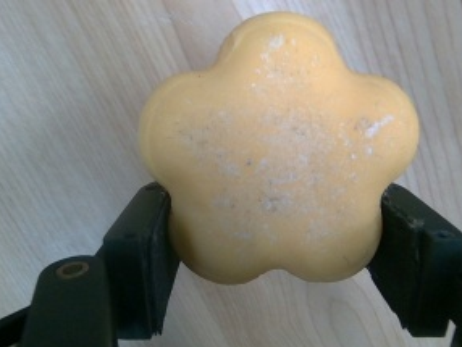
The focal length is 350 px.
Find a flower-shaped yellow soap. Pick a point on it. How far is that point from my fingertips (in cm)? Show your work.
Where the fingertips would meet: at (277, 213), depth ≈ 11.2 cm
Flower-shaped yellow soap: at (280, 134), depth ≈ 6.6 cm
Ahead = object depth - fingertip depth = 6.6 - 11.2 = -4.6 cm
Right of the fingertips ≈ -0.3 cm
Down from the fingertips ≈ -1.8 cm
Total distance = √(ahead² + right² + down²) = √((-4.6)² + (-0.3)² + (-1.8)²) = 4.9 cm
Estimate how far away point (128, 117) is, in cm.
12.3
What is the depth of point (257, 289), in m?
0.14
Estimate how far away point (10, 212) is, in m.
0.13
